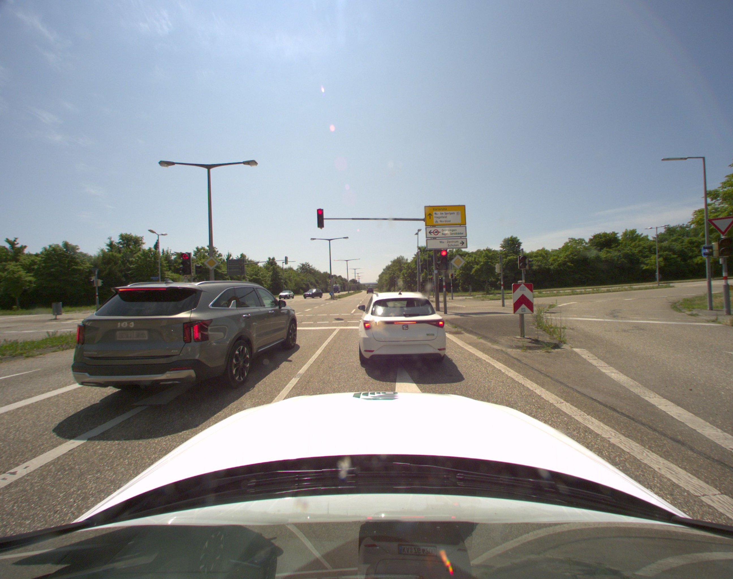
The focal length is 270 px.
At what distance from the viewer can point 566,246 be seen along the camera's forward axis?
5984cm

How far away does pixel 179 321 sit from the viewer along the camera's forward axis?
3555mm

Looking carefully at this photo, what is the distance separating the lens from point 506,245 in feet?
184

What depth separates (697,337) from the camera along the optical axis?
23.7ft

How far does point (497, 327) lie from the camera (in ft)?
29.0

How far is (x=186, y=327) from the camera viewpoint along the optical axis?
3608mm

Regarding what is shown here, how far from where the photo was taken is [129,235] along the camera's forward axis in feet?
174

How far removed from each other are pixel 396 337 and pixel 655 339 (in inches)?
287

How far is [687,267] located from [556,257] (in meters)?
26.0

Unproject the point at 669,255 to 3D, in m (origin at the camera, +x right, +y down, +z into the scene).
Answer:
(59.14, -6.23, 54.53)

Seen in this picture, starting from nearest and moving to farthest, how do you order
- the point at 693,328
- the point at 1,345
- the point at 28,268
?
1. the point at 1,345
2. the point at 693,328
3. the point at 28,268

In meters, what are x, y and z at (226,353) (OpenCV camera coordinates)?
(-2.11, 0.94, 3.98)

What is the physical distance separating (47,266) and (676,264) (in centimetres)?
10976

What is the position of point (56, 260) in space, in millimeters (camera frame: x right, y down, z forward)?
(-47181, -3998, 41063)

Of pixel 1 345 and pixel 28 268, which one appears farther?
pixel 28 268

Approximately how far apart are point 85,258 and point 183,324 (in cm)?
5924

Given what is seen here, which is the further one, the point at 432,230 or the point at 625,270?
the point at 625,270

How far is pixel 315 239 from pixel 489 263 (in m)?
28.1

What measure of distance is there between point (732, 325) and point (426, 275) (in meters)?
50.3

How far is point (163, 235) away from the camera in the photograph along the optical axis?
27.7m

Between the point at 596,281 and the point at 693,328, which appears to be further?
the point at 596,281

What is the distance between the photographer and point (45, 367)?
580 cm

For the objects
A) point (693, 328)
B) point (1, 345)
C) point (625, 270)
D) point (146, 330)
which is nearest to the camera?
point (146, 330)
